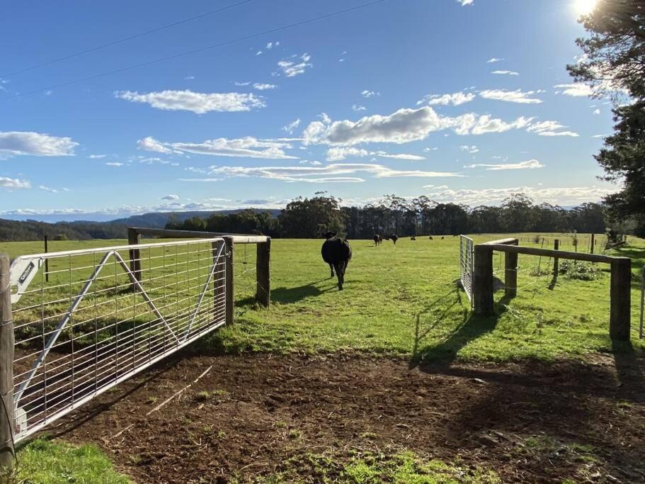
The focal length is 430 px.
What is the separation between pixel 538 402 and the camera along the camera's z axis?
13.7 ft

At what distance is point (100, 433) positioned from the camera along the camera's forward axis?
3.74 m

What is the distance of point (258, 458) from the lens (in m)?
3.26

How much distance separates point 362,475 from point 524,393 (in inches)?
92.1

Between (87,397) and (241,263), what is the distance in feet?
42.1

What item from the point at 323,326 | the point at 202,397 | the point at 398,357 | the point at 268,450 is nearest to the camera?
the point at 268,450

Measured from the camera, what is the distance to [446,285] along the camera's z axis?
11383 mm

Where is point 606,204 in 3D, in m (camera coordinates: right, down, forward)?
(17.56, -2.32, 26.56)

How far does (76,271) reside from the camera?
47.3ft

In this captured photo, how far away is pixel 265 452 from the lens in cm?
334

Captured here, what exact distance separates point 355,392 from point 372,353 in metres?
1.26

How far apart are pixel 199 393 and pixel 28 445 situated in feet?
5.15

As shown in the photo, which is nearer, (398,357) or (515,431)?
(515,431)

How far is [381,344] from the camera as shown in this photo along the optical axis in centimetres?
606

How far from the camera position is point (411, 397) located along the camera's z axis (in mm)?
4383

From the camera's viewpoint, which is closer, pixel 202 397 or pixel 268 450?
pixel 268 450

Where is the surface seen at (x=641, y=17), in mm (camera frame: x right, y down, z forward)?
(7332, -5154, 9859)

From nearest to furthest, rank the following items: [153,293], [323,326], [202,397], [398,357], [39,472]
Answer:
[39,472] < [202,397] < [398,357] < [323,326] < [153,293]

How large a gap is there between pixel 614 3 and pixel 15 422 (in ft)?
42.1

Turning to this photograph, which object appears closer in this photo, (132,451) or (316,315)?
(132,451)

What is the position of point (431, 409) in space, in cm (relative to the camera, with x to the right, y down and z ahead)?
(103, 159, 406)

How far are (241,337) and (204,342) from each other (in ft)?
1.70

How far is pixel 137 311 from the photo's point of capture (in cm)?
752
